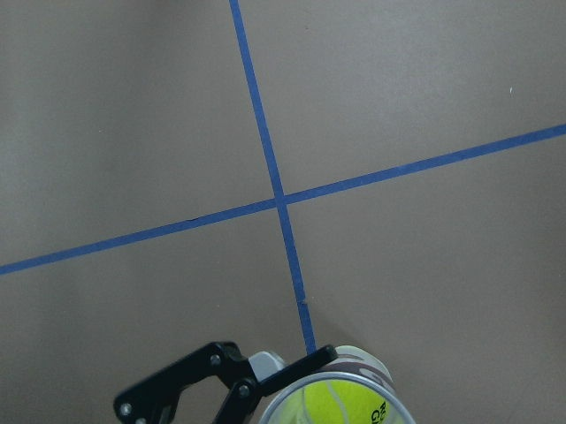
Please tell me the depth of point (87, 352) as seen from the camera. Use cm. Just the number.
42.2
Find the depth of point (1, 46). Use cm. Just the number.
52.2
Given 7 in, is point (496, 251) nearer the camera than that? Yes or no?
No.
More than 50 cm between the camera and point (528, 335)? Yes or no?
No.
